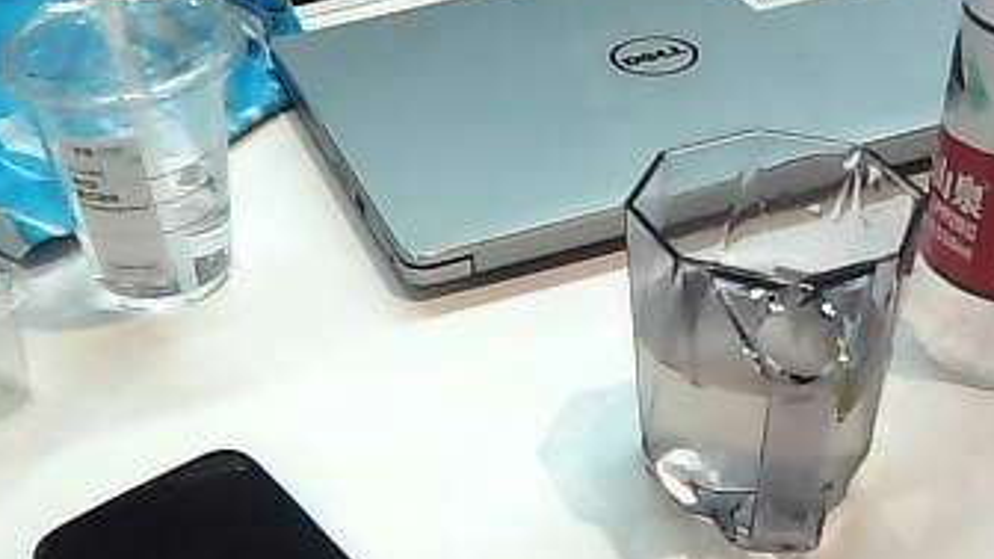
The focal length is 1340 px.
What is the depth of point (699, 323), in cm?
36.7
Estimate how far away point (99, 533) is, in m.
0.43
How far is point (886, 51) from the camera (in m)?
0.61
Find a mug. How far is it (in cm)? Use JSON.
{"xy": [764, 341], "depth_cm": 35.0}
